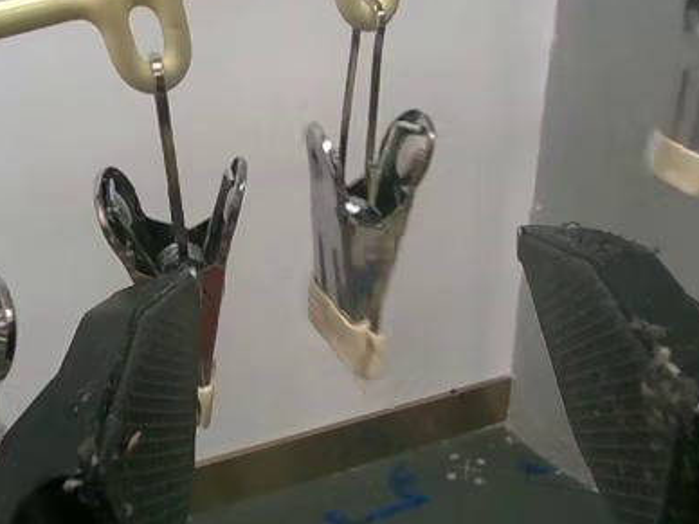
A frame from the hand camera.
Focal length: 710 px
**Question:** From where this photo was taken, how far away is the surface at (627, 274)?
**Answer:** Depth: 0.082 metres.

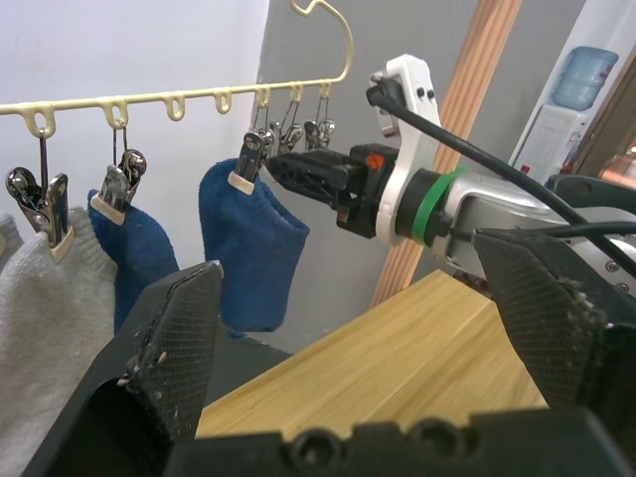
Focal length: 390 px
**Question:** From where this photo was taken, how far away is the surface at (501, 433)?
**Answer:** Depth: 0.050 metres.

